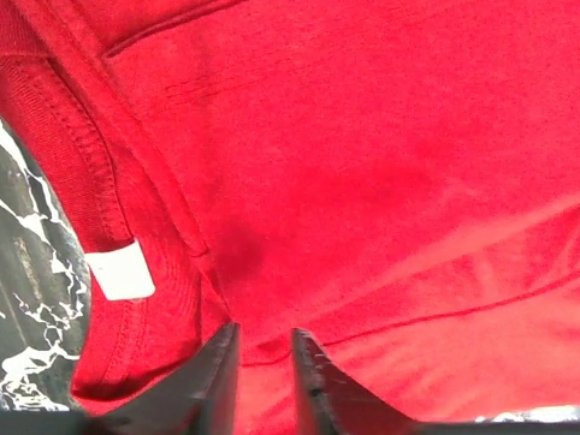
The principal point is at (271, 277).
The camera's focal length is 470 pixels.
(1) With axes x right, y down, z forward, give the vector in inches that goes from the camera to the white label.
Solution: (-2.4, -0.1, 7.5)
